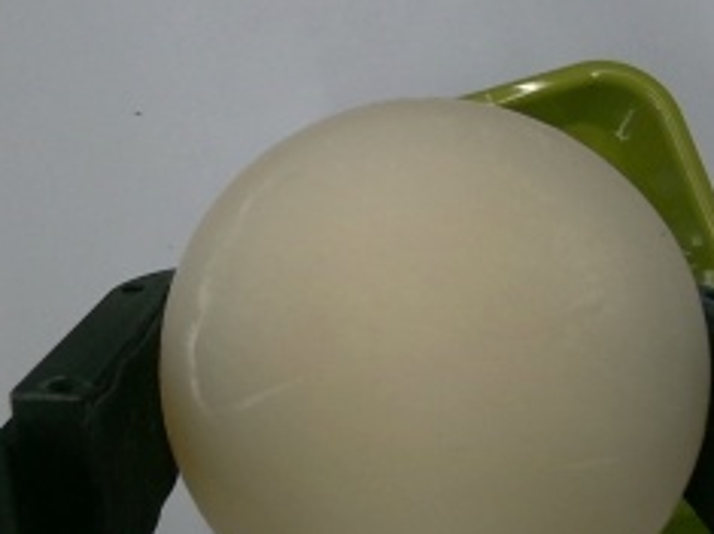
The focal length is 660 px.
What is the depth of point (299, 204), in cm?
7.6
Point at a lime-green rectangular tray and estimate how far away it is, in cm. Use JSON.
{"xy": [603, 101], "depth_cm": 17.3}
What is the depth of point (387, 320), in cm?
7.3
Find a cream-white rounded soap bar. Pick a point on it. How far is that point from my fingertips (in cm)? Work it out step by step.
Where the fingertips would meet: pixel (400, 311), depth: about 11.2 cm
Cream-white rounded soap bar: pixel (435, 338), depth: about 7.2 cm
Ahead = object depth - fingertip depth = 7.2 - 11.2 = -4.0 cm
Right of the fingertips: about 0.1 cm
Down from the fingertips: about 0.0 cm
Distance = sqrt(ahead^2 + right^2 + down^2) = sqrt((-4.0)^2 + 0.1^2 + 0.0^2) = 4.0 cm
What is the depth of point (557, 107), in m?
0.173
